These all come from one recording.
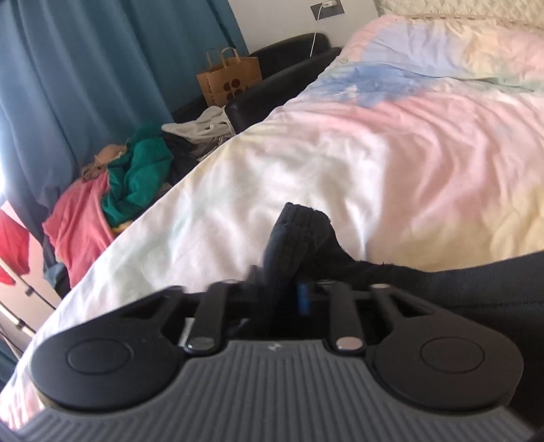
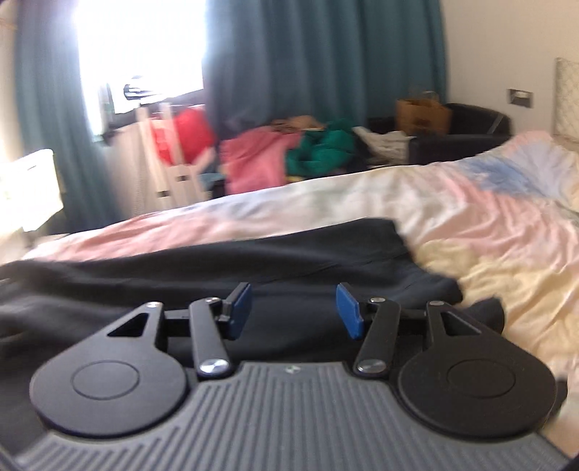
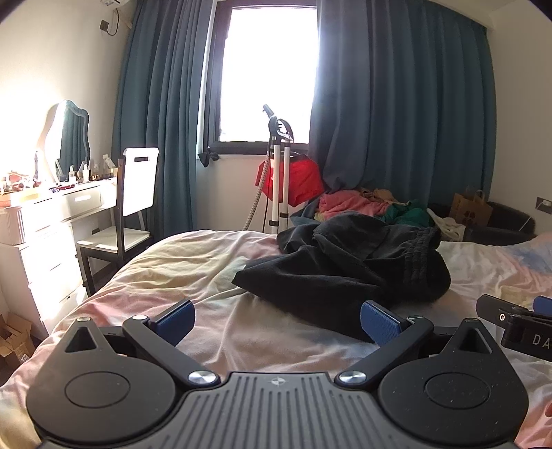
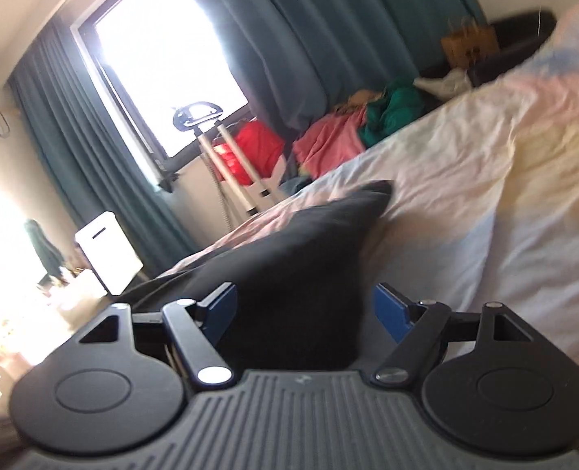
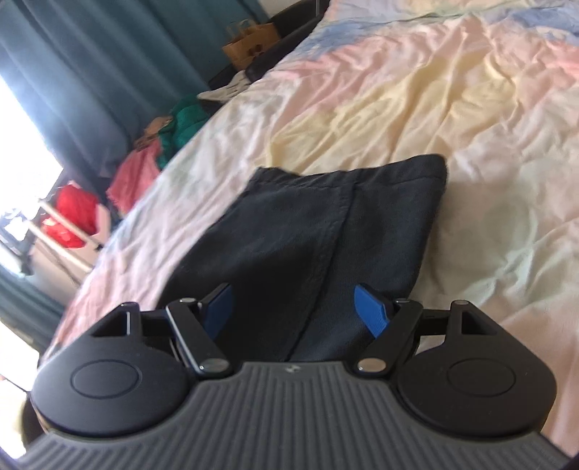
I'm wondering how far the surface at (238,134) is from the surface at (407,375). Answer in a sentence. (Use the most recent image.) That's roughly 49.4 cm.
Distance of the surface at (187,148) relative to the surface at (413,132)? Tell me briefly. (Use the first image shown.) Just about 76.6 cm.
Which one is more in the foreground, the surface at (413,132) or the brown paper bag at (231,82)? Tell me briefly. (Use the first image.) The surface at (413,132), I think.
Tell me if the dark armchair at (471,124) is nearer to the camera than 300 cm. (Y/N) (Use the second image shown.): Y
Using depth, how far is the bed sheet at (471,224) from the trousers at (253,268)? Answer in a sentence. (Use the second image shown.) It's about 39.7 cm.
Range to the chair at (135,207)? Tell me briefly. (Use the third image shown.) Depth: 125.7 cm.
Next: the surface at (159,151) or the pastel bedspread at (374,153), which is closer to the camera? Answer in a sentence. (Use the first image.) The pastel bedspread at (374,153) is in front.
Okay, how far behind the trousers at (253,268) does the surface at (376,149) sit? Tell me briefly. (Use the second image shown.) Close to 79.0 cm.
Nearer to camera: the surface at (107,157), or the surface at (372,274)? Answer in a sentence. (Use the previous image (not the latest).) The surface at (372,274) is nearer the lens.
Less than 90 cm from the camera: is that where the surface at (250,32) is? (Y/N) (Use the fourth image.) N
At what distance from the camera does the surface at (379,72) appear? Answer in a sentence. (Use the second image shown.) It's roughly 142.4 cm from the lens.
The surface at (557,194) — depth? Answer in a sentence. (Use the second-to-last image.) Its depth is about 25.7 cm.
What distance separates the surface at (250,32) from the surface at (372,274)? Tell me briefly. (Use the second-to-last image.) Best guess: 157.6 cm.
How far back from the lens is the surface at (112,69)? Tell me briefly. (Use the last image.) About 106.0 cm.
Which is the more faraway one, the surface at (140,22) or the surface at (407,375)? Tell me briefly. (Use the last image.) The surface at (140,22), by depth.
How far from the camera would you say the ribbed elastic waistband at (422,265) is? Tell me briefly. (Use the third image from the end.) 44.0 cm, roughly.
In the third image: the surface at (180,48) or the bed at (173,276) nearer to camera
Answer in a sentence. The bed at (173,276) is nearer.
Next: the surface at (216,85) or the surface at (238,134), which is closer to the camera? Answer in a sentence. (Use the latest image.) I'd say the surface at (238,134).
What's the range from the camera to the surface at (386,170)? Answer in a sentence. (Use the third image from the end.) I'd estimate 167.2 cm.
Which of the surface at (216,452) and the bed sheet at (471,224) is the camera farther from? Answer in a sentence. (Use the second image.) It would be the bed sheet at (471,224).
